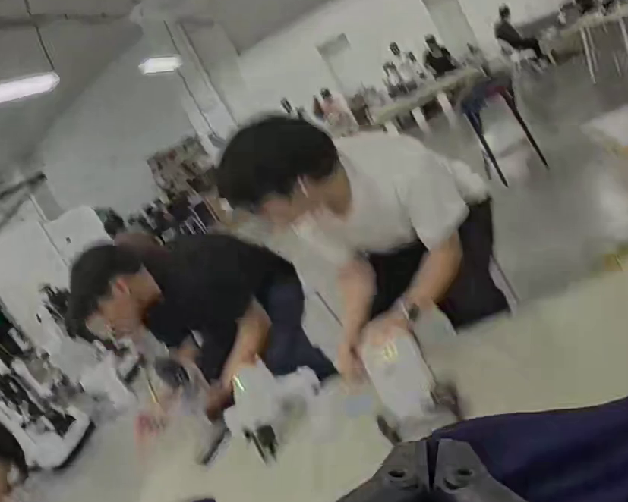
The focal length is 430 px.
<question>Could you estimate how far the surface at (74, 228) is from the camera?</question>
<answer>Approx. 517 cm.</answer>
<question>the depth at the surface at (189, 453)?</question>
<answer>Approx. 116 cm.</answer>
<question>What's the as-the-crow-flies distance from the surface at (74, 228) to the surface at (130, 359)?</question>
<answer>Approx. 237 cm.</answer>
